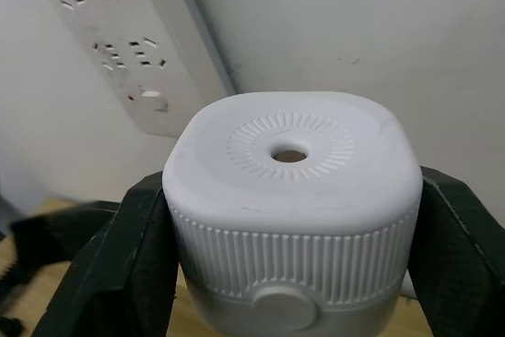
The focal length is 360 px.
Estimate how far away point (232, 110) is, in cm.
10.3
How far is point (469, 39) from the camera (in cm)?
14.7
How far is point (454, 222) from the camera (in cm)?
6.8
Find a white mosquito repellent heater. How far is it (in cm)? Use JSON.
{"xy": [294, 188], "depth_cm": 7.1}
